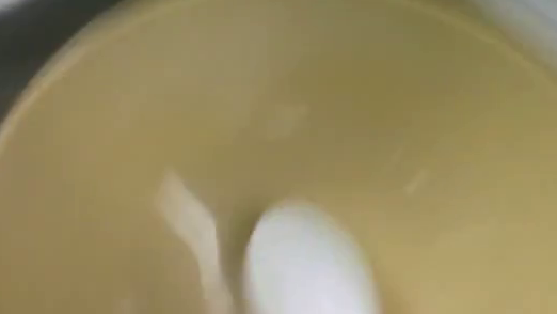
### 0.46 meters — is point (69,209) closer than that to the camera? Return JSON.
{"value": true}

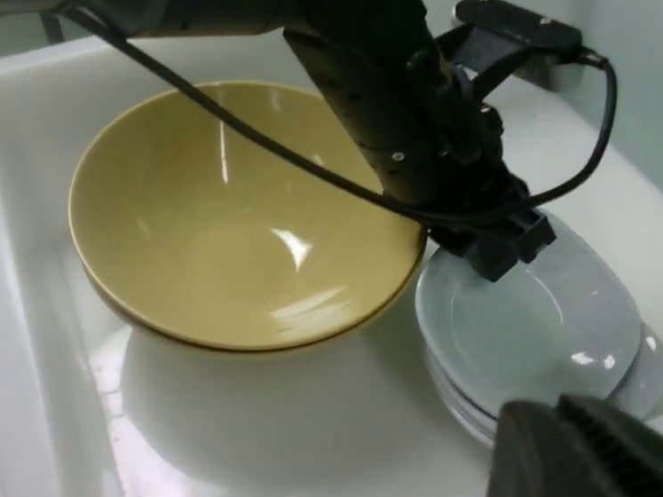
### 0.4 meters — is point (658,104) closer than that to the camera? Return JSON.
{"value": false}

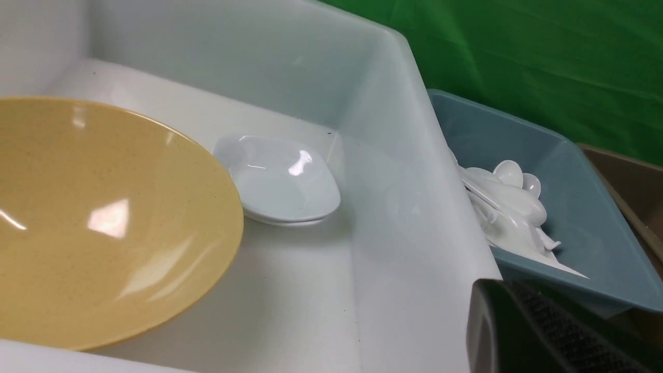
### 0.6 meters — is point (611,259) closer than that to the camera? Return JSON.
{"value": true}

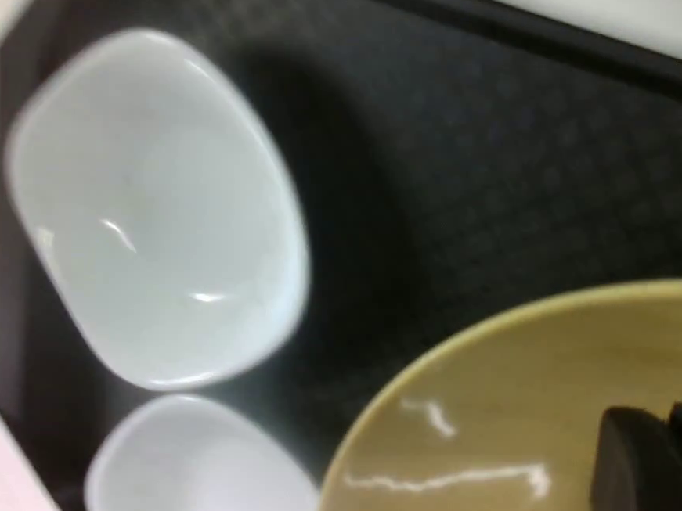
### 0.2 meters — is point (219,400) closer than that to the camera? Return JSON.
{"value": false}

